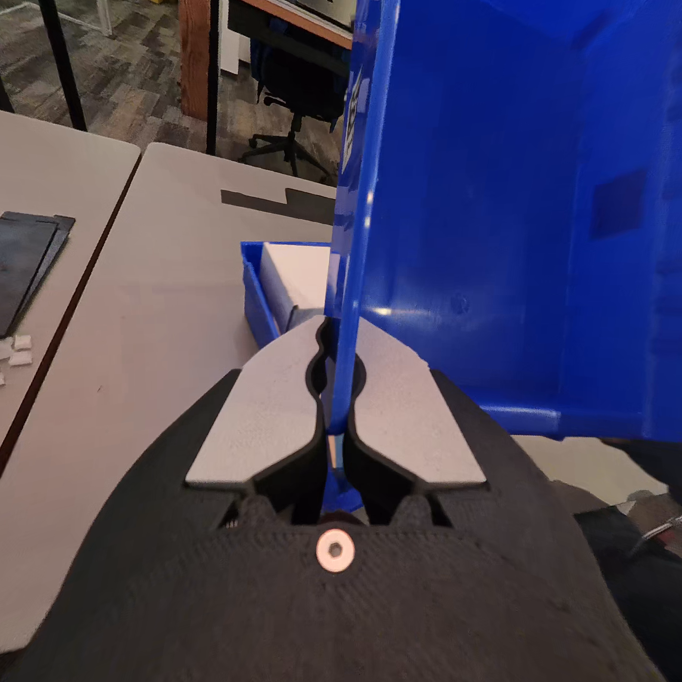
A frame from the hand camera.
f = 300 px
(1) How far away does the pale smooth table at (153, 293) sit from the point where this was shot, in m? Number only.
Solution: 0.383
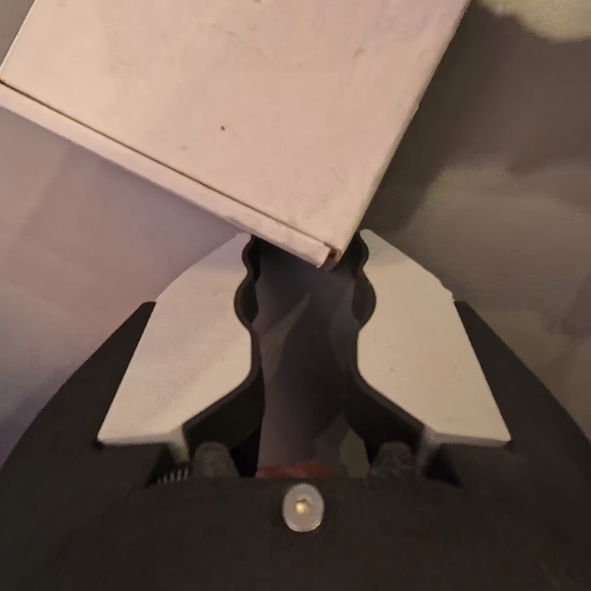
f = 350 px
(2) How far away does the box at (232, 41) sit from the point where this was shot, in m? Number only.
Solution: 0.086
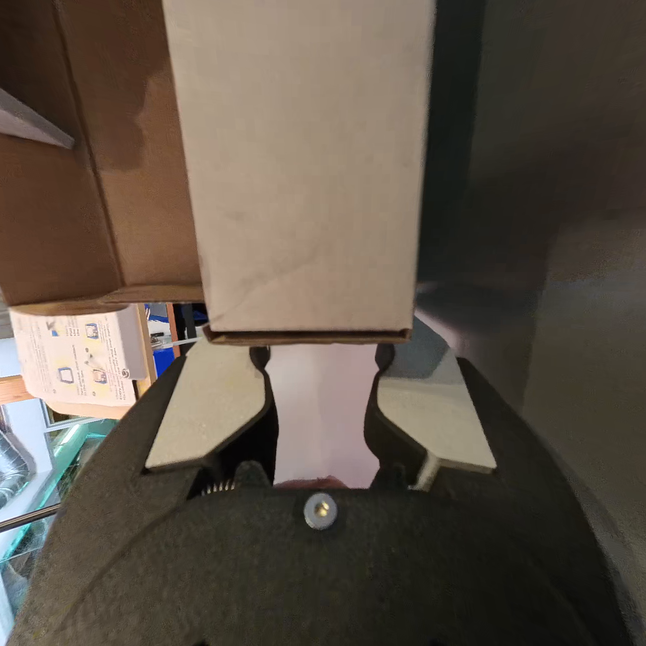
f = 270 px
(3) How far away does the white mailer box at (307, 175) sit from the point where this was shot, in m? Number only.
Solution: 0.056
